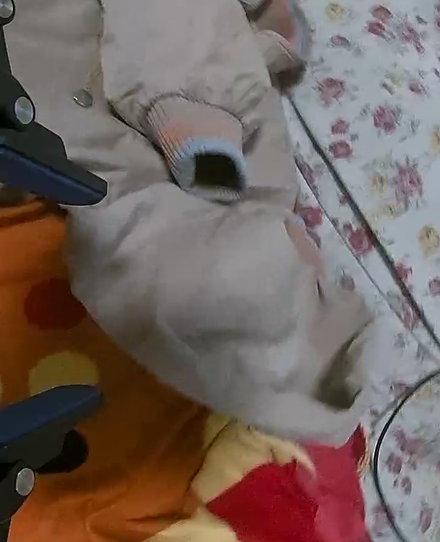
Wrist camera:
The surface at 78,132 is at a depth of eighteen centimetres.
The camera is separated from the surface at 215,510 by nineteen centimetres.
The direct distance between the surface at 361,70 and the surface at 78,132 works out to twenty-eight centimetres.
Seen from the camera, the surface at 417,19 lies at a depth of thirty-two centimetres.
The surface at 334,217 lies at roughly thirty-three centimetres from the camera.
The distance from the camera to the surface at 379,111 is thirty-two centimetres.
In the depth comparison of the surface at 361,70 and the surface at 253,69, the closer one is the surface at 253,69.
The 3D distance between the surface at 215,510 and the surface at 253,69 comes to thirty centimetres.
